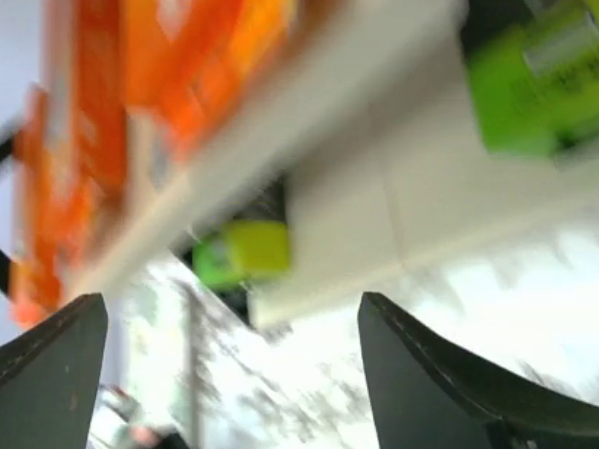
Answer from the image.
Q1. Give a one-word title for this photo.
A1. Shelves

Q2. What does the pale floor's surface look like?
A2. It is whitish with blurry grey mottled patches.

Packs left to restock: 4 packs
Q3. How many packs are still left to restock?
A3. 4 packs

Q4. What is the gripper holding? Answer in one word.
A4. Nothing

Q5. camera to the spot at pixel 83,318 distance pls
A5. About 4.8 in.

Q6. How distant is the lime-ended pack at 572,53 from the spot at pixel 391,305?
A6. About 6.8 in.

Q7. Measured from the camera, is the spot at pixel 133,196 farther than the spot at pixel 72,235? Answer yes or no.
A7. No.

